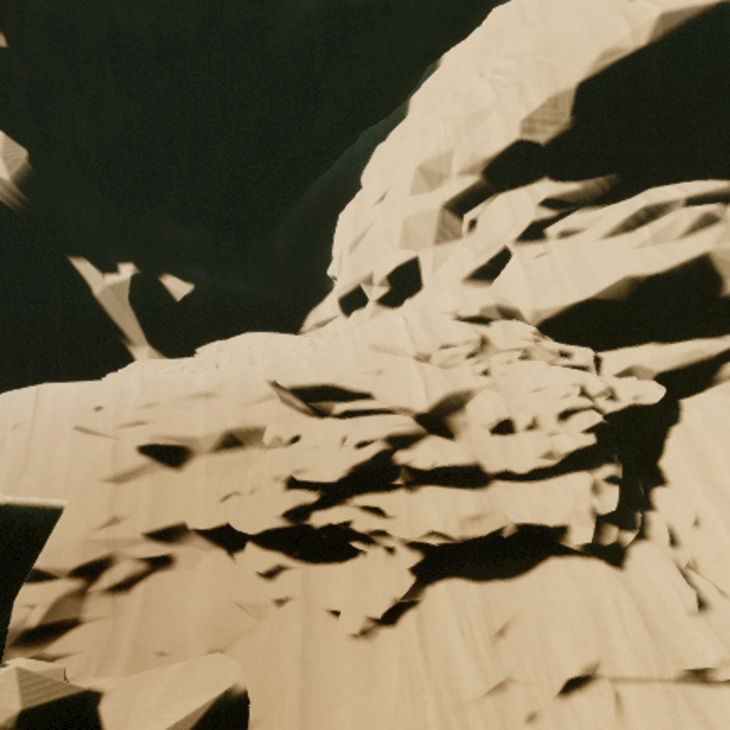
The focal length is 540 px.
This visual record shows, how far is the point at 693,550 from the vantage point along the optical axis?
9152 mm

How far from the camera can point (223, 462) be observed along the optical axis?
39.3ft

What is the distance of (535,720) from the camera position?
7.08m

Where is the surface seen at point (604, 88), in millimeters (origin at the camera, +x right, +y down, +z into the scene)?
(6095, -6936, 13950)

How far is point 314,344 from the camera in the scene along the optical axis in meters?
14.0

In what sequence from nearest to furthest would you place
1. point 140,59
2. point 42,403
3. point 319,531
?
point 319,531 < point 42,403 < point 140,59

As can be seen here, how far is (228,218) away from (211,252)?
2576mm

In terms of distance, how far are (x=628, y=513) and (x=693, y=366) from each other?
15.9 feet

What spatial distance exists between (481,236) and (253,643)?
11478mm

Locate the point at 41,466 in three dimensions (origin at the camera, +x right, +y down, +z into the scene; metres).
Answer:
(-7.47, 2.40, 12.87)

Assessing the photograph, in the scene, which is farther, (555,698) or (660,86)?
(660,86)

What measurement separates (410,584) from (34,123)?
859 inches

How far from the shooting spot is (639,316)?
1300 centimetres

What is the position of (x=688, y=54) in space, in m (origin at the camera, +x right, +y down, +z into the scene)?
(8.28, -7.85, 13.98)

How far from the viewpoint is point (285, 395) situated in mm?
11580

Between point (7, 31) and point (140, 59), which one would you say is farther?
point (140, 59)

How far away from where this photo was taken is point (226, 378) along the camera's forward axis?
1249cm

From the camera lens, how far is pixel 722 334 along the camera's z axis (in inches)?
499

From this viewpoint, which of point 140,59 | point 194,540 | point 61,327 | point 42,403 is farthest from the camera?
point 140,59

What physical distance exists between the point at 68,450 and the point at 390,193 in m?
11.4

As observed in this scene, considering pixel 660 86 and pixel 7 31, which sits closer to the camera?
pixel 660 86

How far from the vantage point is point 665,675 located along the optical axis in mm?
7318

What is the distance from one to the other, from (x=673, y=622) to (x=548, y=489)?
2.81 metres
